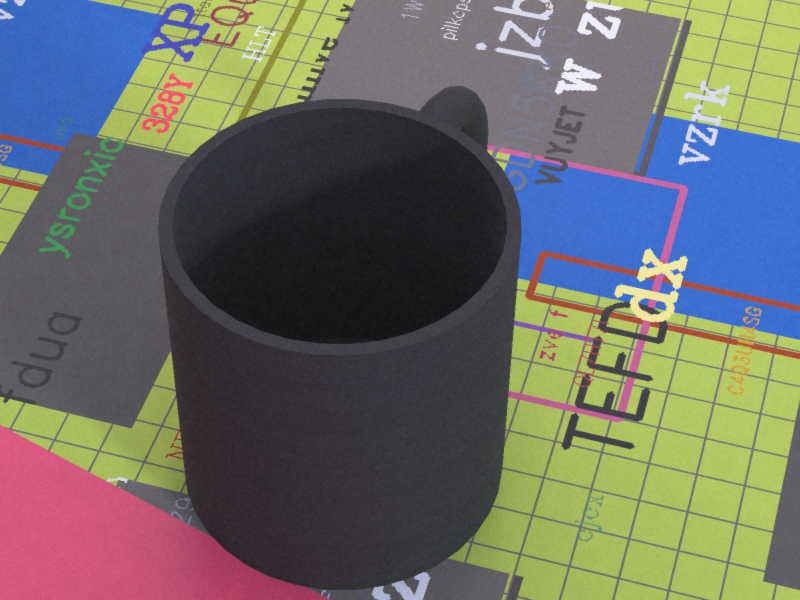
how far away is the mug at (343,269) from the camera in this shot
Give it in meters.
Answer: 0.473 metres
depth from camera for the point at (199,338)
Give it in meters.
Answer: 0.401 metres
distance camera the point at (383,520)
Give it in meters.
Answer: 0.427 metres
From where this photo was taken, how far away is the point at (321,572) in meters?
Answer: 0.440 metres
